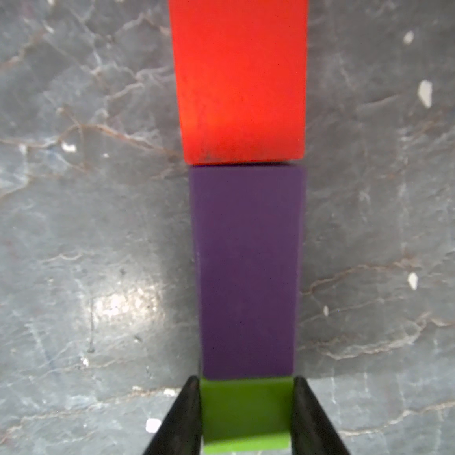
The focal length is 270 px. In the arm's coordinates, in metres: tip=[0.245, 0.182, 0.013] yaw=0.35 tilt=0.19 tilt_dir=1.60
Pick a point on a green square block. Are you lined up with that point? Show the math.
Green square block: pixel (246, 407)
Going straight down, the gripper lands at: (253, 387)
Error right in the image ≈ -0.003 m
Error up in the image ≈ 0.004 m
Image right, in the arm's axes = (cos(yaw), sin(yaw)) = (cos(0.35), sin(0.35)) = (0.939, 0.343)
Image up, in the arm's axes = (-sin(yaw), cos(yaw)) = (-0.343, 0.939)
Move = error right * image right + error up * image up = -0.003 * (0.939, 0.343) + 0.004 * (-0.343, 0.939) = (-0.004, 0.003) m
Target = tip + move = (0.245, 0.182) + (-0.004, 0.003) = (0.241, 0.185) m
Length of the move = sqrt((-0.004)^2 + 0.003^2) = 0.005 m
Lined up (within 0.02 m)? 0.005 < 0.02, so yes
